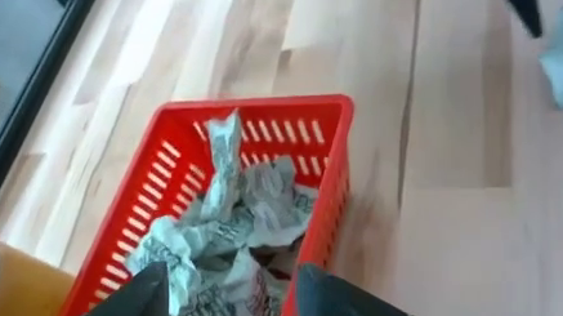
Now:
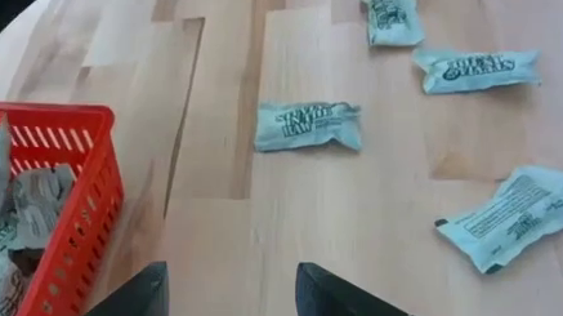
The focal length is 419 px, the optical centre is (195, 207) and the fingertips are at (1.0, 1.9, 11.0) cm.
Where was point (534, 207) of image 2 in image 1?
out of view
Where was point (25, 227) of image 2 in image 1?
[260, 223]
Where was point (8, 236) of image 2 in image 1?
[242, 232]
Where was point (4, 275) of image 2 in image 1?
[250, 274]
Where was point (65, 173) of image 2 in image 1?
[285, 166]
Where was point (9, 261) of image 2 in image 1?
[252, 259]
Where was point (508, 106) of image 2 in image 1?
out of view
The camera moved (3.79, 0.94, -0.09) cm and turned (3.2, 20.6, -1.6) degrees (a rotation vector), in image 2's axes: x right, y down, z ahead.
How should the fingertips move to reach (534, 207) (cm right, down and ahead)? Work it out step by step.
Same point in image 1: out of view, so can't triangulate
Estimated depth: about 17.7 cm
Right of the camera: about 14.5 cm
Down from the camera: about 0.0 cm
Offset = (right, down, depth) - fingertips = (14.5, 0.0, 17.7) - (1.0, 1.9, 11.0) = (13.5, -1.9, 6.7) cm
Between the fingers? no
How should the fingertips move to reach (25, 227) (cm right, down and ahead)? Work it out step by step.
Same point in image 1: (260, 223)
Lens distortion: small
With the camera's turn undone = (260, 223) rotated by (-3.2, -20.6, 1.6) degrees = (107, 247)
Shift in x = 107 - 25 = 82 px
Pixels from centre = 107 - 195 = -88 px
Depth = (focal length * move right - pixels from centre * move ahead) / shift = (419 * 3.79 - (-88) * (-0.09)) / 82 = (1588.01 - 7.92) / 82 = 1580.09 / 82 = 19.3 cm
Right of the camera = (x - centre x) * depth / focal length = (25 - 195) * 19.3 / 419 = -7.8 cm
Down from the camera = (y - centre y) * depth / focal length = (227 - 207) * 19.3 / 419 = 0.9 cm
Offset = (right, down, depth) - fingertips = (-7.8, 0.9, 19.3) - (1.0, 1.9, 11.0) = (-8.8, -1.0, 8.3) cm
Between the fingers? no
